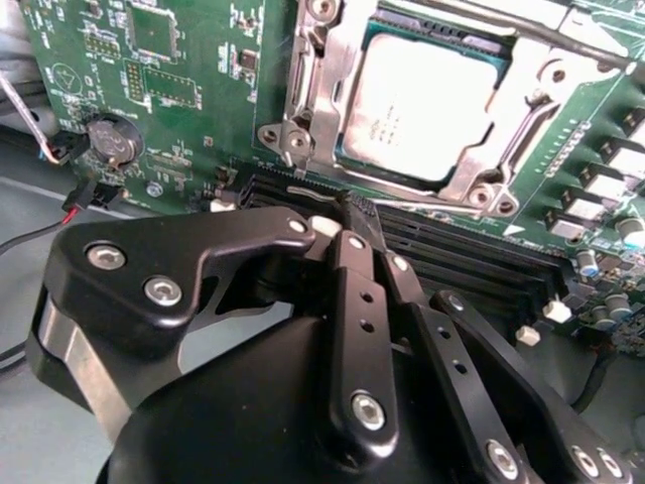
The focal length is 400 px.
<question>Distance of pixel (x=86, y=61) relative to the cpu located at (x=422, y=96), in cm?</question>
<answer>Roughly 12.6 centimeters.</answer>
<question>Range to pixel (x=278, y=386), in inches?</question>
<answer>I'd estimate 2.7 inches.</answer>
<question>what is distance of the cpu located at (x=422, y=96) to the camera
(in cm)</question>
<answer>Depth: 12.2 centimeters.</answer>
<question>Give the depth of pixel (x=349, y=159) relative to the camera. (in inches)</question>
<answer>5.8 inches, roughly.</answer>
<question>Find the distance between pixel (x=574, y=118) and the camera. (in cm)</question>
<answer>Approximately 12.4 centimeters.</answer>
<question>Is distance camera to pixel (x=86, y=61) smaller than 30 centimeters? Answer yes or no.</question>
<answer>yes</answer>
